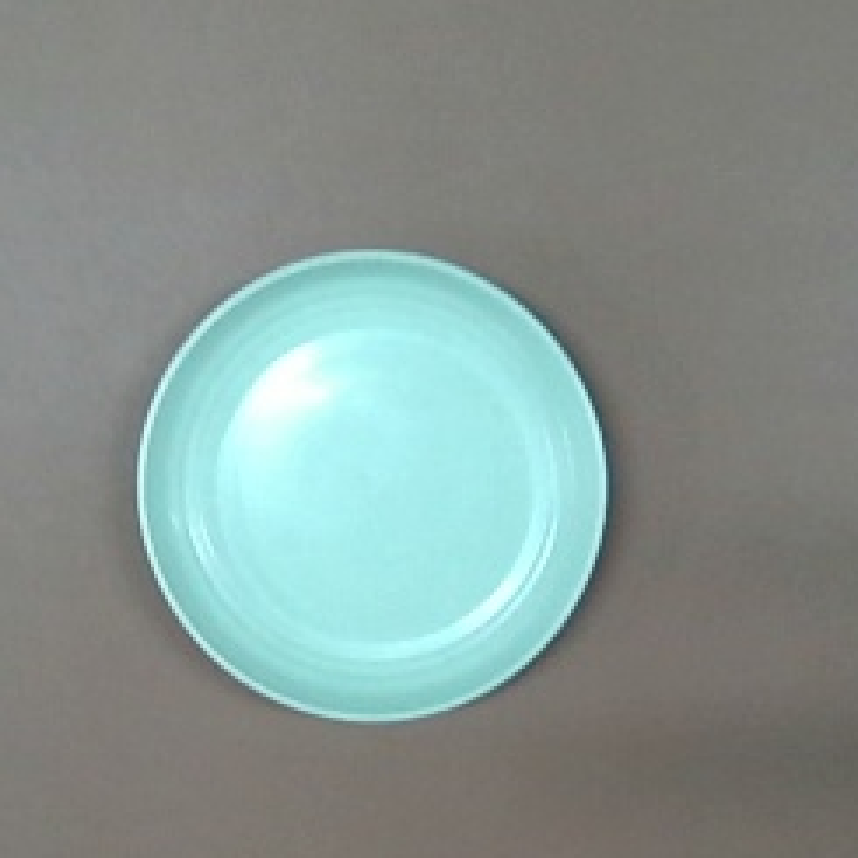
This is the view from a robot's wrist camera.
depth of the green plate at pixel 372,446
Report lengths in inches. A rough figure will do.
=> Maybe 23 in.
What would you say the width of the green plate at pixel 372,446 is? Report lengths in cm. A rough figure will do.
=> Roughly 20 cm.
